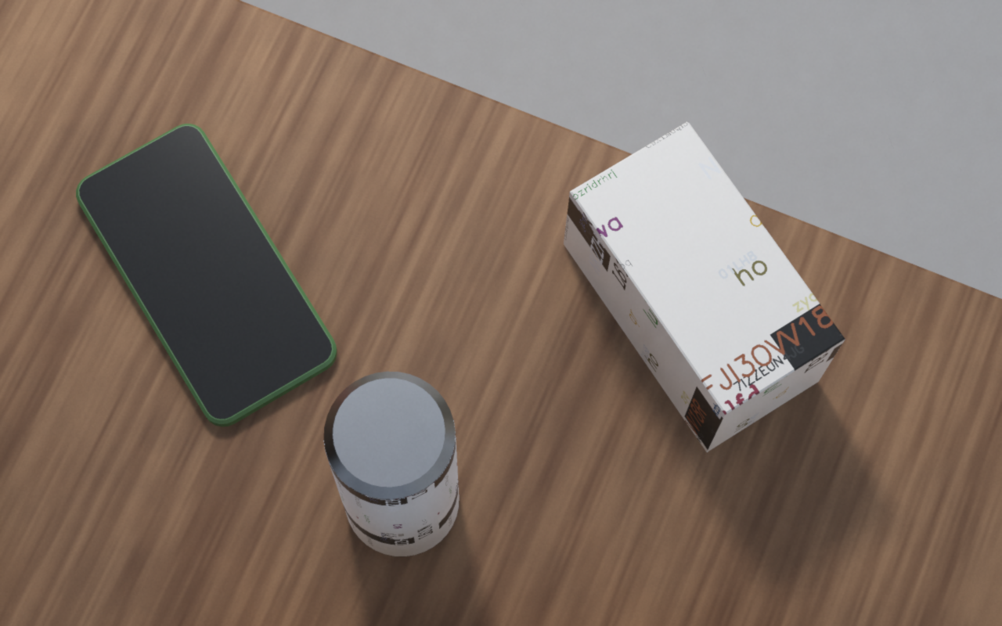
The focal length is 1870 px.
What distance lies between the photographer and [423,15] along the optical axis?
1765 millimetres

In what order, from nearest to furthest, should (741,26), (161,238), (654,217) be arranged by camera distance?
1. (654,217)
2. (161,238)
3. (741,26)

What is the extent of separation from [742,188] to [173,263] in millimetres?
898

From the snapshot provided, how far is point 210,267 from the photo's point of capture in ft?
2.968

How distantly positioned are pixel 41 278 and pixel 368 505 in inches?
9.55

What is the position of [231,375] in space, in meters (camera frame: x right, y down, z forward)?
(-0.128, 0.029, 0.888)

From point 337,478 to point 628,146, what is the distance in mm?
1007

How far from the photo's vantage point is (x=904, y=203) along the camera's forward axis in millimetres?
1711

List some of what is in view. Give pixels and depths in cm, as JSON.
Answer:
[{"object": "phone", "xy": [206, 275], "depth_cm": 90.3}, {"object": "box", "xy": [699, 286], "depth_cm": 83.8}]

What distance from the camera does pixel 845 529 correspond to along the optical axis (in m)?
0.877

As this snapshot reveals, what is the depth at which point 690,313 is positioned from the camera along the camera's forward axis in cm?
83.4

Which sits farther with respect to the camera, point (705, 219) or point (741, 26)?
point (741, 26)

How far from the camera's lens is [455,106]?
94.1cm

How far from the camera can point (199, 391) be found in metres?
0.886

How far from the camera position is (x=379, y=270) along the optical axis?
2.998ft

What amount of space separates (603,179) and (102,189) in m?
0.250

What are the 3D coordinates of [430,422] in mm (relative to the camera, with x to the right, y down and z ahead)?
(-28, 44, 752)

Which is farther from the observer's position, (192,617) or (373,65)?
(373,65)
